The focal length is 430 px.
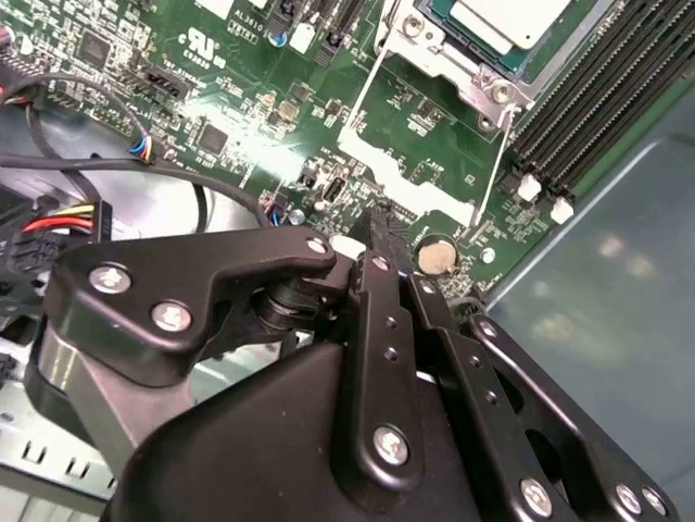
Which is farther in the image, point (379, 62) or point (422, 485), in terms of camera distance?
point (379, 62)

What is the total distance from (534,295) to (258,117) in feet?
0.507

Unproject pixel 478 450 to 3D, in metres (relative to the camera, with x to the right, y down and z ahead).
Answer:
(0.023, 0.034, 0.076)

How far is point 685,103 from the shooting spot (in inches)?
7.11

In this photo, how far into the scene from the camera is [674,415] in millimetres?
145

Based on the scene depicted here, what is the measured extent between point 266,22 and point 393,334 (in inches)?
5.50

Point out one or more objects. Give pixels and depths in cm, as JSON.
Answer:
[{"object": "motherboard", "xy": [217, 98], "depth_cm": 18.8}, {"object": "locking lever", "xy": [494, 163], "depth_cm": 20.0}, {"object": "cpu", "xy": [510, 16], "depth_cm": 16.3}]

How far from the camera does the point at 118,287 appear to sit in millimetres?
71

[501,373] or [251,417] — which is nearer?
[251,417]

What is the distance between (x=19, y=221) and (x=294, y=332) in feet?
0.379

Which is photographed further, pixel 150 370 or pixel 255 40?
pixel 255 40

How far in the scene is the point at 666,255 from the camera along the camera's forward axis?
6.17 inches

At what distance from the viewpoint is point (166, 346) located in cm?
6.6

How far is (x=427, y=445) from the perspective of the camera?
0.078m

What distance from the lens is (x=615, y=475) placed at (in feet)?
0.288

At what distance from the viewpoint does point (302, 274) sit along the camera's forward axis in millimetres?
111

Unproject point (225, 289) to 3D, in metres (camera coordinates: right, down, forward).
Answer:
(-0.025, 0.007, 0.091)

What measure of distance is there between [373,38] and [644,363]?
0.523 ft
